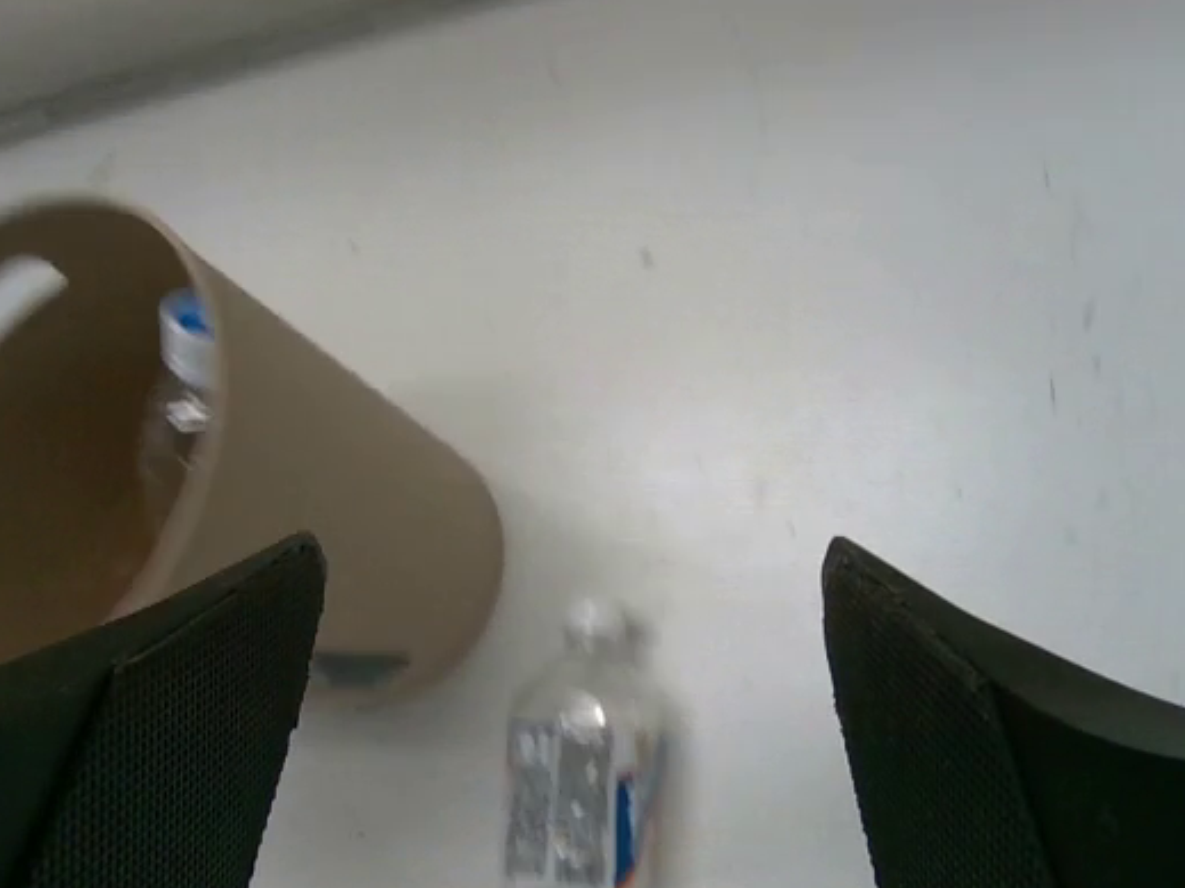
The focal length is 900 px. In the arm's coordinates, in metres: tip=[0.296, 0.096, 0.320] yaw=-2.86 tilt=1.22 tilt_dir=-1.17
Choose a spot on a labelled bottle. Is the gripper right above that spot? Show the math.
Labelled bottle: pixel (585, 738)
Where the gripper would land: (808, 680)
Error right in the picture ≈ -0.105 m
Error up in the picture ≈ -0.028 m
Picture right, in the arm's axes = (cos(yaw), sin(yaw)) = (cos(-2.86), sin(-2.86)) = (-0.961, -0.278)
Picture up, in the arm's axes = (-sin(yaw), cos(yaw)) = (0.278, -0.961)
Move = error right * picture right + error up * picture up = -0.105 * (-0.961, -0.278) + (-0.028) * (0.278, -0.961) = (0.093, 0.056) m
Target = tip + move = (0.296, 0.096) + (0.093, 0.056) = (0.389, 0.152) m
Distance to move = sqrt(0.093^2 + 0.056^2) = 0.109 m
Lined up (within 0.02 m)? 0.109 >= 0.02, so no
